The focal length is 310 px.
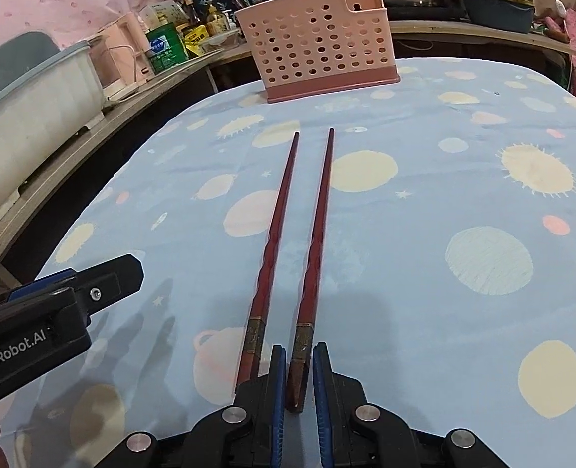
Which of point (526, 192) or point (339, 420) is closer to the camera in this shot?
point (339, 420)

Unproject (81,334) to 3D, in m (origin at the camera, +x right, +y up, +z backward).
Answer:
(-0.062, -0.027, -0.073)

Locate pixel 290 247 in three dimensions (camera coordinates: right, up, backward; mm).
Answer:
(2, -8, -180)

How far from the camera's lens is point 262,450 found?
2.44 inches

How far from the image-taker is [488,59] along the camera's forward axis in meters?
0.65

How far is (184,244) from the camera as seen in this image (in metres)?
0.22

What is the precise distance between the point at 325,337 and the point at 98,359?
148mm

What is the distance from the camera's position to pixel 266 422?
2.84 inches

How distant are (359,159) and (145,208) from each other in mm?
203

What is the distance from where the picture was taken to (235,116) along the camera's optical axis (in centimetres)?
39.7

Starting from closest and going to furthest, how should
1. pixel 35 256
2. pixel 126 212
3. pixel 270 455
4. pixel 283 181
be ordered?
pixel 270 455 → pixel 283 181 → pixel 126 212 → pixel 35 256

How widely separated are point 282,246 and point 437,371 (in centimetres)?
11.1

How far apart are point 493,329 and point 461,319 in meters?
0.02

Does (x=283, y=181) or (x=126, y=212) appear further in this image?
(x=126, y=212)

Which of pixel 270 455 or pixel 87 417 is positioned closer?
pixel 270 455

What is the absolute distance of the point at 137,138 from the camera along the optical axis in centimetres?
72.0

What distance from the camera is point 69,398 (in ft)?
0.47

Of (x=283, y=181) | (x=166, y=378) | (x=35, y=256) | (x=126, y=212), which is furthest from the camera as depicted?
(x=35, y=256)

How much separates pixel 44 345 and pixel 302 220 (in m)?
0.16

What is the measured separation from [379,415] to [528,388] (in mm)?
75

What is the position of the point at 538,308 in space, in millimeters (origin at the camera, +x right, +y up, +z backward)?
(116, -30, -105)

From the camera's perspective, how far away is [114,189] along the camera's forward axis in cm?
36.0

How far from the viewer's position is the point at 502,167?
180mm
